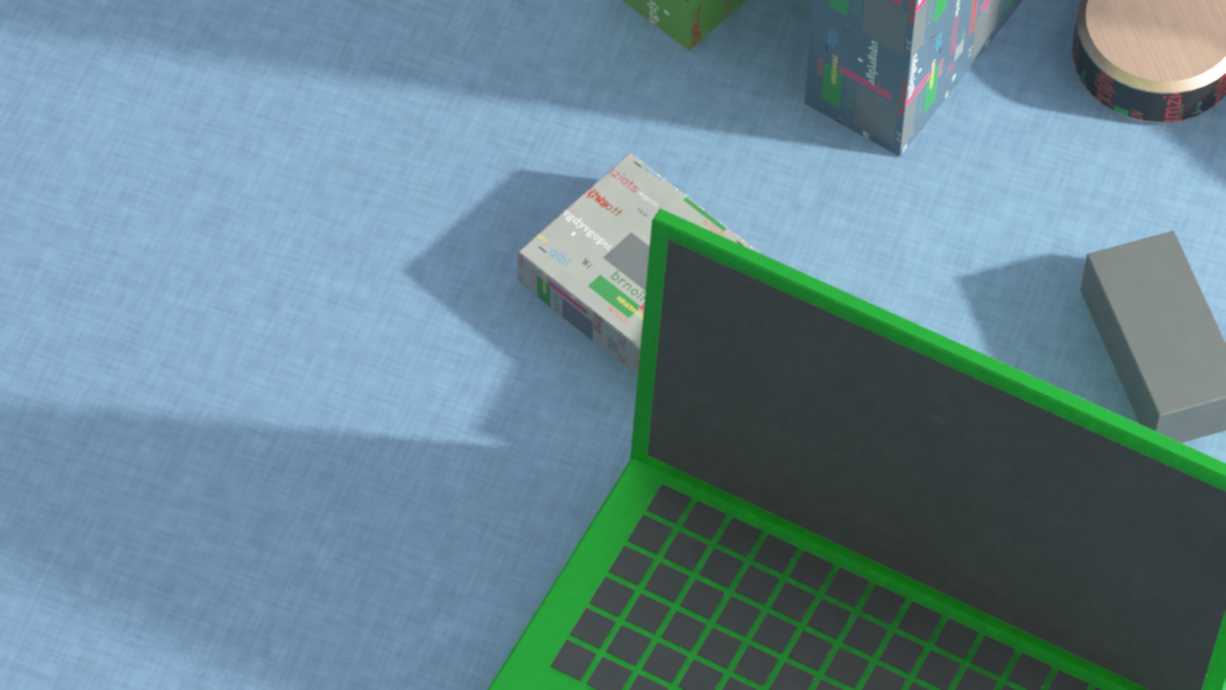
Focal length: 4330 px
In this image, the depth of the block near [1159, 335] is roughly 7 ft.
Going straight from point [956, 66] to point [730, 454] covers 1 ft.
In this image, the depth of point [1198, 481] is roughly 6 ft.
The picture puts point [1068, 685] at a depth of 7 ft.
